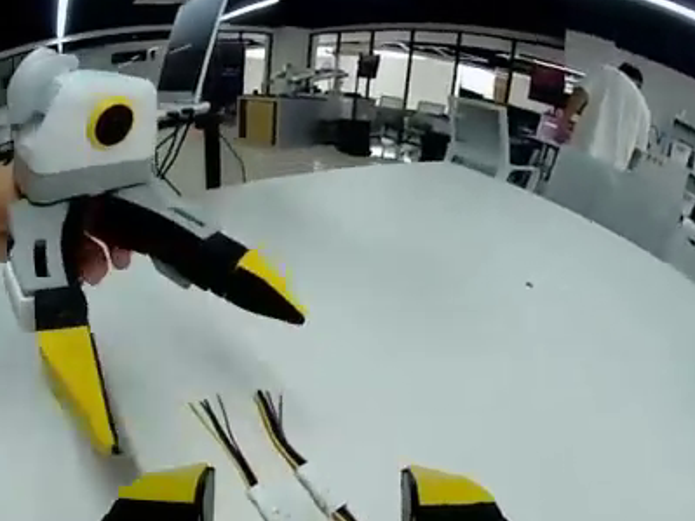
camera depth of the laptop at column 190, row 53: 0.562 meters.
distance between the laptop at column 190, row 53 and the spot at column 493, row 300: 0.640 meters.
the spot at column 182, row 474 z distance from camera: 0.088 meters.
